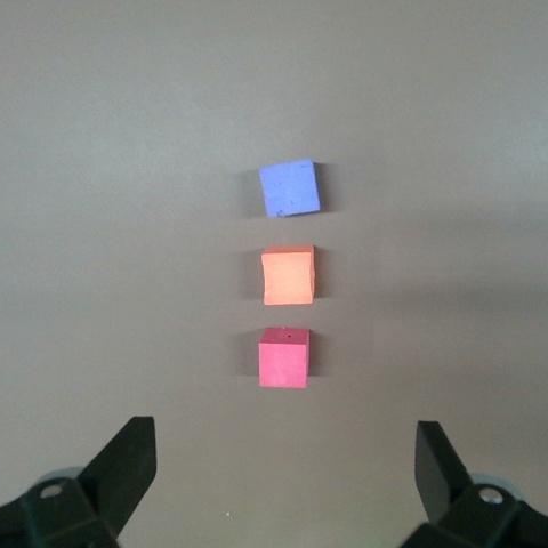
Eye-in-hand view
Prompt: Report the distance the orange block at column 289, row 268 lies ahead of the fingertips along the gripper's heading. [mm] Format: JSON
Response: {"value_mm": 373}

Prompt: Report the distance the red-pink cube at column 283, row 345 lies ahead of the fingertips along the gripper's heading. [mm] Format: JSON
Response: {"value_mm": 387}

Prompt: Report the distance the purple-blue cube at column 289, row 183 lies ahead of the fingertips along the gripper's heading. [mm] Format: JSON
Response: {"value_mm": 360}

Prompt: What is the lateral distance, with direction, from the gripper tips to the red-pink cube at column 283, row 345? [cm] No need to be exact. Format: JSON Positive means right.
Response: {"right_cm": -3}

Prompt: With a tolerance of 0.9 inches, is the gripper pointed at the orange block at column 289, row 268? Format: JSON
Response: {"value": false}

